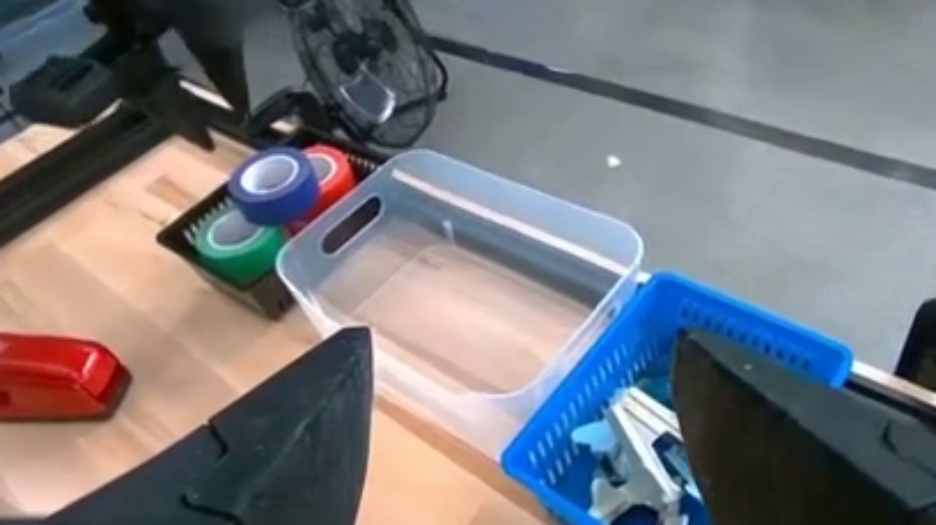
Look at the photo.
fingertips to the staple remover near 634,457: 279 mm.
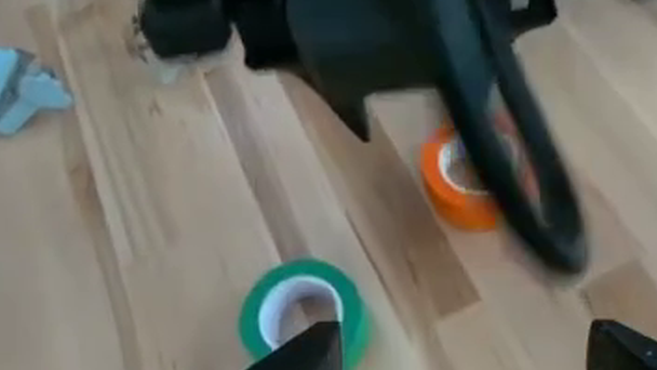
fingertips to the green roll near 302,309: 233 mm.
